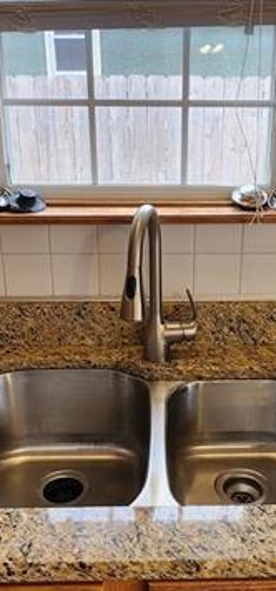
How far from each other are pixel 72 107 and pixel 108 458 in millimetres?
763

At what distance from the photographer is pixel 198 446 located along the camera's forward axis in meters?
1.24

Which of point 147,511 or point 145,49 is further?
point 145,49

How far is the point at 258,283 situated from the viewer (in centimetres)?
127

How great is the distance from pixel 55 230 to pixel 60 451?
0.48 meters

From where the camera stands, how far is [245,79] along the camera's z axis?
1.23 m

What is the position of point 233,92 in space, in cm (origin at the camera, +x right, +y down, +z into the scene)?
(21, -44, 124)

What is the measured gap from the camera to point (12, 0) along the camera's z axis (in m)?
1.15

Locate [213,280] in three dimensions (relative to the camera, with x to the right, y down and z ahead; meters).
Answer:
(0.17, -0.03, 1.27)

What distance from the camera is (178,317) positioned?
1.29 meters

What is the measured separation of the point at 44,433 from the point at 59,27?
0.84m

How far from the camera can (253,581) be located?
80cm

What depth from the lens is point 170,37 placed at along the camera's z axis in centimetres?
121

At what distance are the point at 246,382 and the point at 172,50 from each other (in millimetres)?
708

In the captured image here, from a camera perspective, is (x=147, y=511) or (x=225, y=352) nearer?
(x=147, y=511)

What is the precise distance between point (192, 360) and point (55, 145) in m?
0.56

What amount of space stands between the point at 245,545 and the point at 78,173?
2.82ft

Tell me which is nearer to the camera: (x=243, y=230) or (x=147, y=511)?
(x=147, y=511)

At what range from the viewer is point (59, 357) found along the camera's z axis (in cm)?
126

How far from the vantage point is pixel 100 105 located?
126 centimetres

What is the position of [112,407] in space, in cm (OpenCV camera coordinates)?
(-5, 24, 127)
